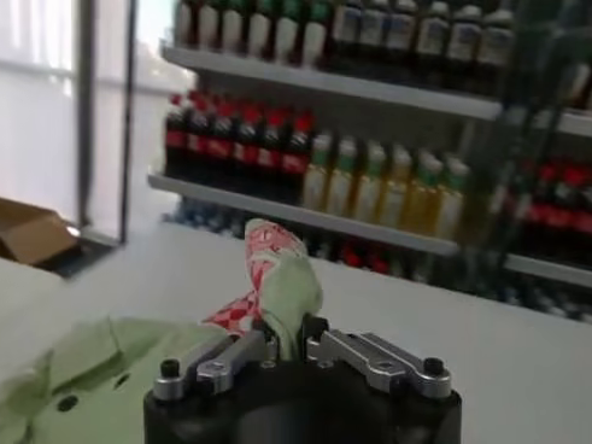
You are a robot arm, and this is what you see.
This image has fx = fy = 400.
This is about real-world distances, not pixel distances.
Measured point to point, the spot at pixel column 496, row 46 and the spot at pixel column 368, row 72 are 275 millimetres apart.
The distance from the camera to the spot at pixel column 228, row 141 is 1023 millimetres.
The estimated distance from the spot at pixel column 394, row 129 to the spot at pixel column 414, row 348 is 837 millimetres.
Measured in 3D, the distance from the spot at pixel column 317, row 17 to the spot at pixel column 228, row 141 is 360 millimetres.
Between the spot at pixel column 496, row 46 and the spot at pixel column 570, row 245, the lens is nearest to the spot at pixel column 496, row 46.
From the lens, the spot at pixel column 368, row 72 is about 965 millimetres away.
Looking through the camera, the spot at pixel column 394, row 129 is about 1188 millimetres away.
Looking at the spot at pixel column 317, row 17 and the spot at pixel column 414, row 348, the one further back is the spot at pixel column 317, row 17.
